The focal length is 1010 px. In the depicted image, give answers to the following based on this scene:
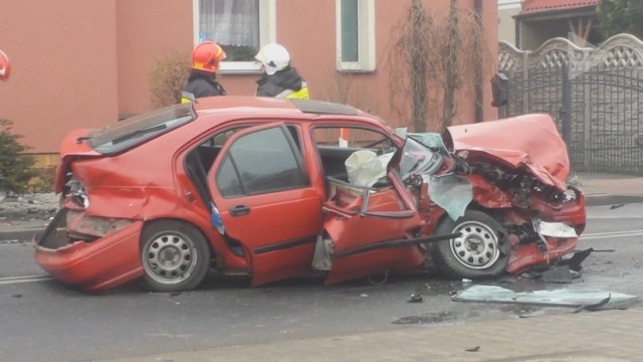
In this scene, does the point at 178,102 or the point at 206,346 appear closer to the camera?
the point at 206,346

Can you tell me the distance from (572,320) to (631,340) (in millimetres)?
686

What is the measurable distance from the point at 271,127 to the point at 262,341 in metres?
2.13

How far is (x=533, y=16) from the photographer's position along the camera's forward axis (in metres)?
31.0

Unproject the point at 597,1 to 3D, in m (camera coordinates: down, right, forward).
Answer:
(-5.22, 8.03, 29.55)

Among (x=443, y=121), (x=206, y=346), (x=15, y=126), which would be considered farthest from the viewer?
(x=443, y=121)

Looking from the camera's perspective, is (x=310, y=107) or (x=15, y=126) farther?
(x=15, y=126)

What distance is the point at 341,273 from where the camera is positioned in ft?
27.1

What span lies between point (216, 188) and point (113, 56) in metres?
7.90

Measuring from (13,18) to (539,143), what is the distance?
28.8 ft

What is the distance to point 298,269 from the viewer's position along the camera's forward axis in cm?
838

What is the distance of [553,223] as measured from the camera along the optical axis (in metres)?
8.88

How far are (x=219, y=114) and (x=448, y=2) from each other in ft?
36.3

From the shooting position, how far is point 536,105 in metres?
21.3

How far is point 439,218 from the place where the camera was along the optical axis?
8539mm

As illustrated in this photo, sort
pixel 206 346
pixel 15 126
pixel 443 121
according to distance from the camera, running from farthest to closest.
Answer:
pixel 443 121, pixel 15 126, pixel 206 346

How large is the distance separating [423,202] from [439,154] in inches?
20.2

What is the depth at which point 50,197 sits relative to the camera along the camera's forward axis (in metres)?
14.1

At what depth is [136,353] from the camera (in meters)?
6.60

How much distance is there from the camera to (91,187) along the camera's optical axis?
8.06 m

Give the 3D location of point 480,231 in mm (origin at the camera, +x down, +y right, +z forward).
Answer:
(431, 1353, 8617)

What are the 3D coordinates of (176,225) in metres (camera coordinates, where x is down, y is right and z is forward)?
(0.36, -1.16, 8.11)

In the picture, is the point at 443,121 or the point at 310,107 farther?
the point at 443,121
